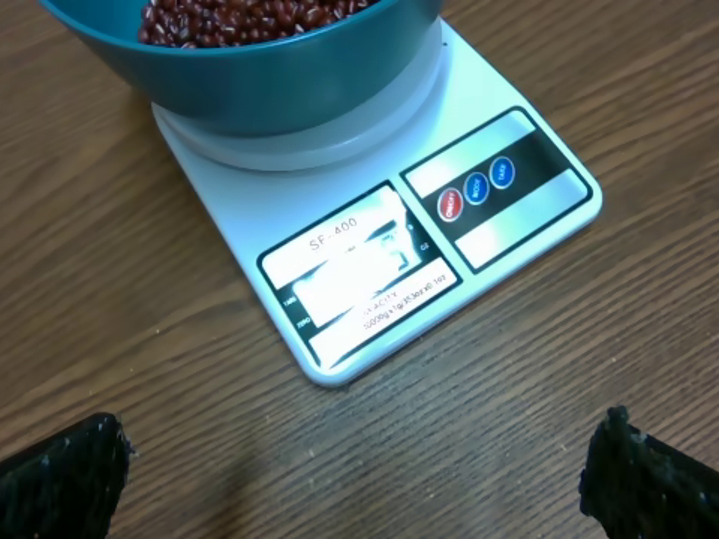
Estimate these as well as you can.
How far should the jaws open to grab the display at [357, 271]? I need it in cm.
Best guess: 6.7cm.
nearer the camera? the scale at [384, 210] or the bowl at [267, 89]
The bowl is closer.
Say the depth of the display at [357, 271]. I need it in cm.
It's about 20.2cm away.
